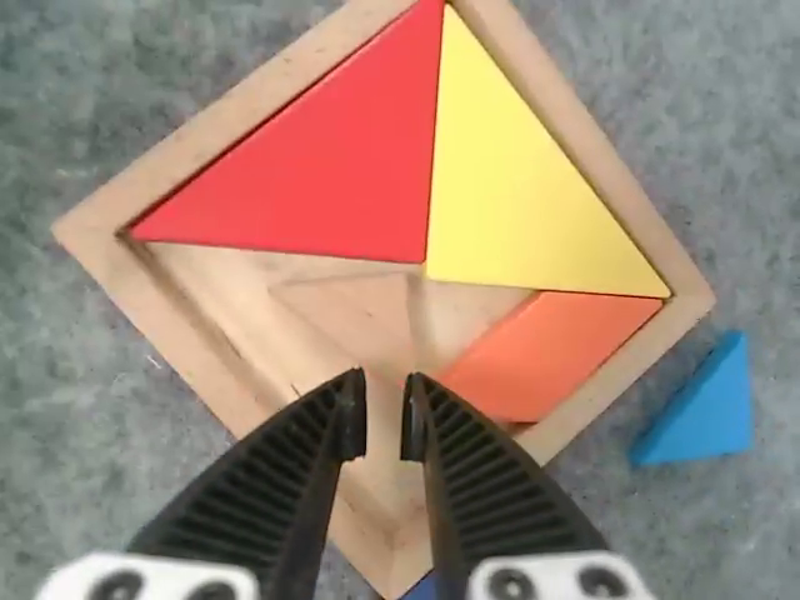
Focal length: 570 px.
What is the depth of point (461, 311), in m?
0.151
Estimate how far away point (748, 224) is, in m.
0.170
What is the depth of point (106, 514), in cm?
14.0
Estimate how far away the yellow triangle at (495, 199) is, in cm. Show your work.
Physical span ≈ 4.4 cm
Edges: (426, 253), (560, 150)
Span in the image = sqrt((560 - 426)^2 + (253 - 150)^2) = 169 px
Distance = focal length * physical span / span in the image = 570 * 4.4 / 169 = 14.8 cm
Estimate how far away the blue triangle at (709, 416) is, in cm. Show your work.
Physical span ≈ 2.5 cm
Edges: (678, 390), (746, 448)
Span in the image = sqrt((746 - 678)^2 + (448 - 390)^2) = 89 px
Distance = focal length * physical span / span in the image = 570 * 2.5 / 89 = 16.0 cm
